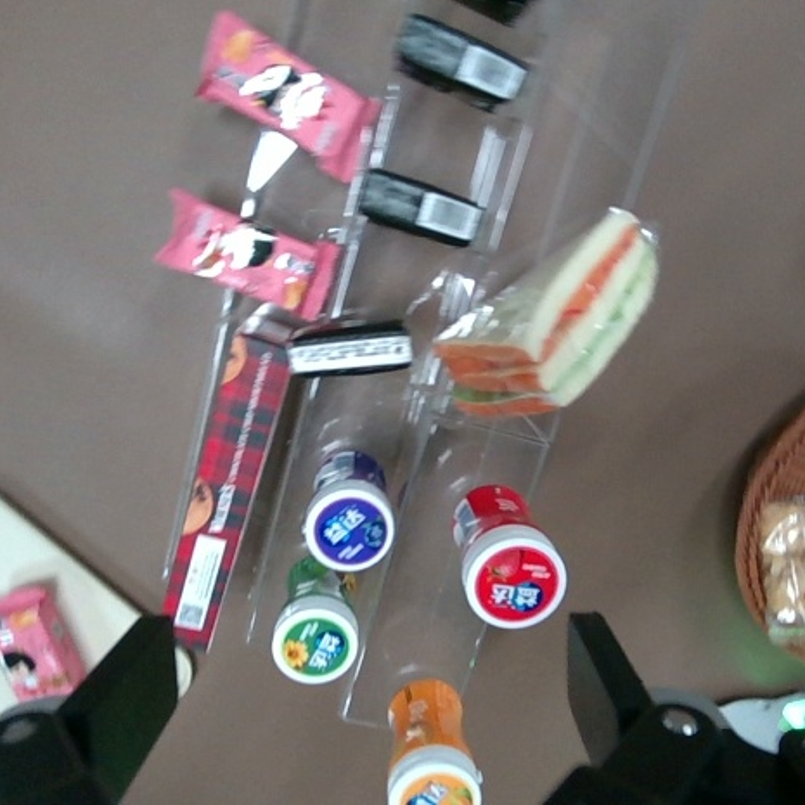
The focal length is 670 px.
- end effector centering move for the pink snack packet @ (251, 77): 10.3 centimetres to the left / 22.3 centimetres up
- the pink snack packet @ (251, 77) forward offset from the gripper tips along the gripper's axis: 31.4 centimetres
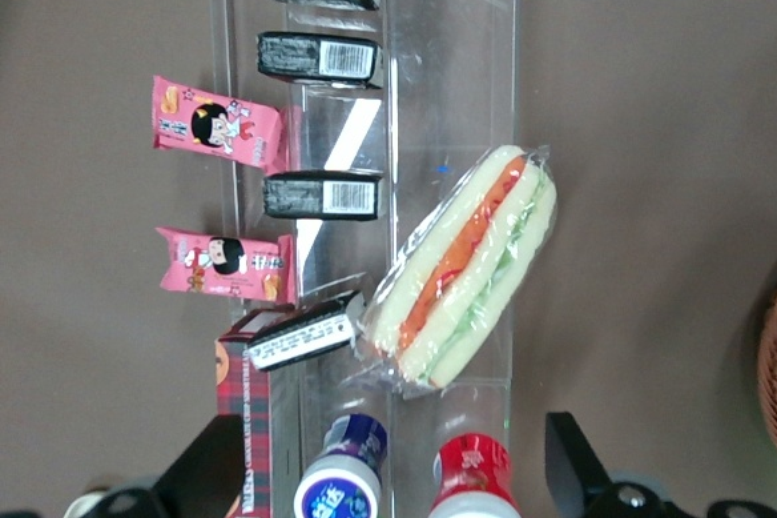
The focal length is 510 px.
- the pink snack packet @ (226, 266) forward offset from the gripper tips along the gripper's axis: 26.0 centimetres
